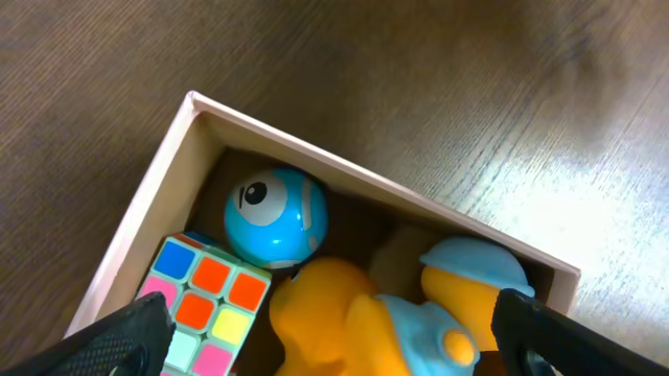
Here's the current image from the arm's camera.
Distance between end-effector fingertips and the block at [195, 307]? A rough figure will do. 0.10 m.
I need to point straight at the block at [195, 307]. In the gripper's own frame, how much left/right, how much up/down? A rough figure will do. Left by 0.07 m, then down by 0.05 m.
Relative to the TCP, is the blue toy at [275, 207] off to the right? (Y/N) N.
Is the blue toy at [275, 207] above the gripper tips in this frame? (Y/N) Y.
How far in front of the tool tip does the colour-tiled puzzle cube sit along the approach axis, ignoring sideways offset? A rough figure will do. 0.06 m.
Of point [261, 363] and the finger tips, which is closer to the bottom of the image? Point [261, 363].
